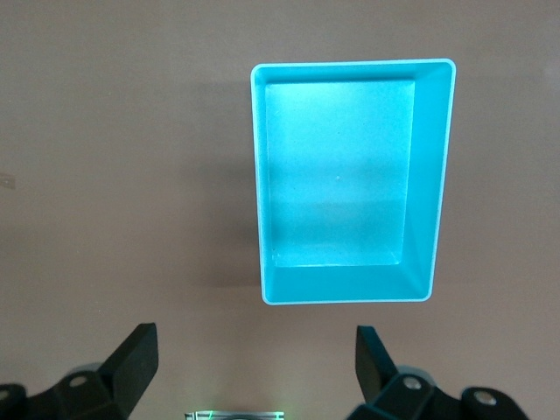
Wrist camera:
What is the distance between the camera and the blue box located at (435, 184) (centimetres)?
~44.4 centimetres
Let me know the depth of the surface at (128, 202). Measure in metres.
~0.546 metres
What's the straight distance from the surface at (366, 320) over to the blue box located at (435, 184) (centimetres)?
~28.5 centimetres
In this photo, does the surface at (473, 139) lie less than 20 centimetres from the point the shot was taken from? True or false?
false
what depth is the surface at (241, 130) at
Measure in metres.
~0.512 metres
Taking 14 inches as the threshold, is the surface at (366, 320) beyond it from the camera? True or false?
true
